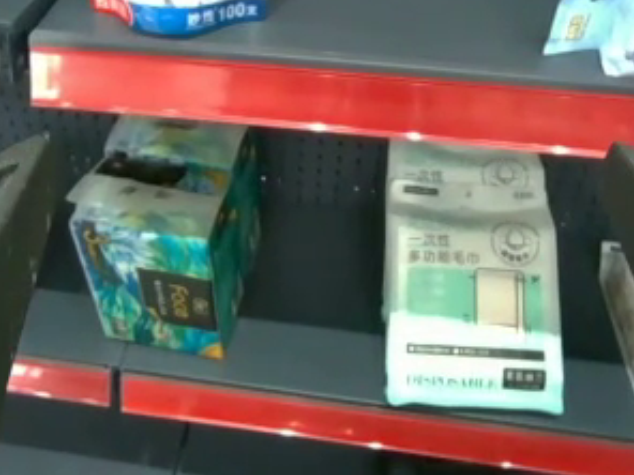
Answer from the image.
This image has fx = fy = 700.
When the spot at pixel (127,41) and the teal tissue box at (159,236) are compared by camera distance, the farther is the teal tissue box at (159,236).
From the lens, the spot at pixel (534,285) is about 27.9 inches away.
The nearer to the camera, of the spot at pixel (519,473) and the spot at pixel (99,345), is the spot at pixel (99,345).
